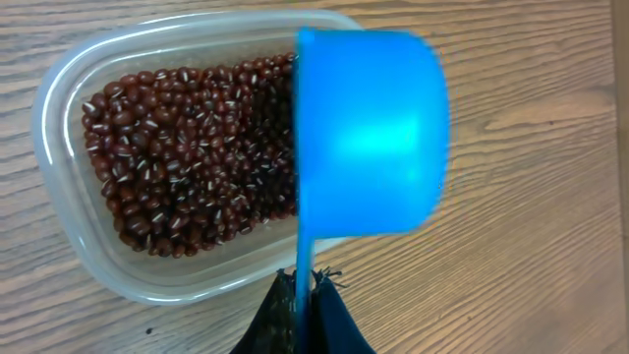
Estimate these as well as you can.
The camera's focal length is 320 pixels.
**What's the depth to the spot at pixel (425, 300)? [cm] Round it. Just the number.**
30

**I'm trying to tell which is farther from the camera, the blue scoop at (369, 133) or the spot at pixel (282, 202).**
spot at pixel (282, 202)

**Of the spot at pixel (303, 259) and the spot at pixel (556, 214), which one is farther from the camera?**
spot at pixel (556, 214)

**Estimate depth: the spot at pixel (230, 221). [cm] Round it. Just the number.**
17

